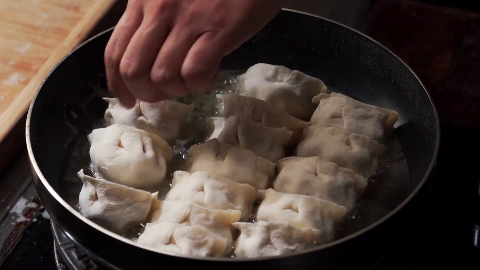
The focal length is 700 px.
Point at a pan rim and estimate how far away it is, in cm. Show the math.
Location: (210, 259)
Opposite edges: (39, 178), (434, 161)
Size in the image = √((434 − 39)² + (178 − 161)²) = 395 px
Real size ≈ 27.1 cm
Depth = focal length × real size ÷ size in the image = 700 × 27.1 ÷ 395 = 48.0 cm
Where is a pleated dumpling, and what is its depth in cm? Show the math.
Location: (200, 218)
Opposite edges: (157, 206), (231, 227)
Size in the image = √((231 − 157)² + (227 − 206)²) = 77 px
Real size ≈ 5.8 cm
Depth = focal length × real size ÷ size in the image = 700 × 5.8 ÷ 77 = 52.7 cm
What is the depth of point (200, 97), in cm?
67.0
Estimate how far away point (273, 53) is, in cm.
72.2
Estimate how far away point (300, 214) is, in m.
0.53
